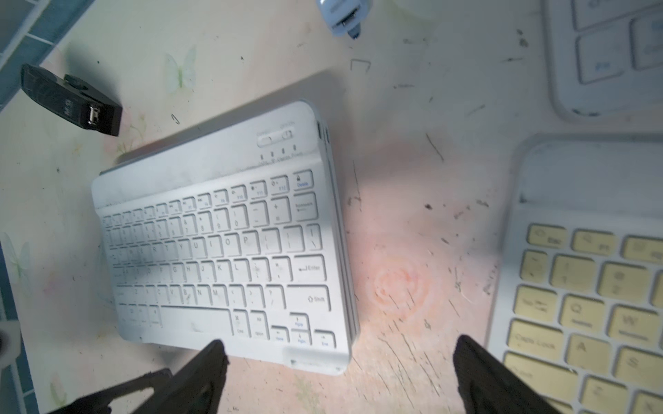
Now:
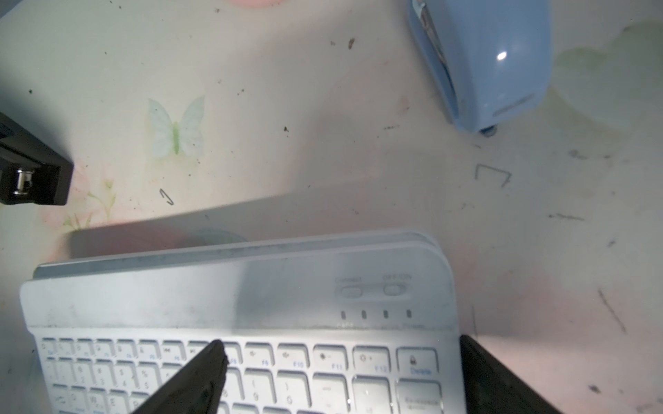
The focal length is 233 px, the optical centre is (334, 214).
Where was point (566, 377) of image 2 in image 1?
[410, 201]
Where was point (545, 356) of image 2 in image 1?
[397, 188]
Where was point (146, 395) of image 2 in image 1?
[160, 242]
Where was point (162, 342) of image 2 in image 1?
[168, 202]
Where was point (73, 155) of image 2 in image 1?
[122, 101]
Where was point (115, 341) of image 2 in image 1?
[143, 208]
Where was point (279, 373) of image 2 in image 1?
[231, 207]
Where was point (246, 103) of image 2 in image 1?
[219, 45]
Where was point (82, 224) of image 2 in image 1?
[127, 148]
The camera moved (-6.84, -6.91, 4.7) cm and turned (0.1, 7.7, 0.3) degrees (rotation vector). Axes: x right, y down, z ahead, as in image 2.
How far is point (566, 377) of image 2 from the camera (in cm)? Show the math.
Same point in image 1: (410, 201)
Lens distortion: small, but non-square pixels can throw off triangulation
Depth: about 9.4 cm
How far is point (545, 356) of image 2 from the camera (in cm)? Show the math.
Same point in image 1: (397, 188)
Lens distortion: small, but non-square pixels can throw off triangulation
Depth: about 9.6 cm
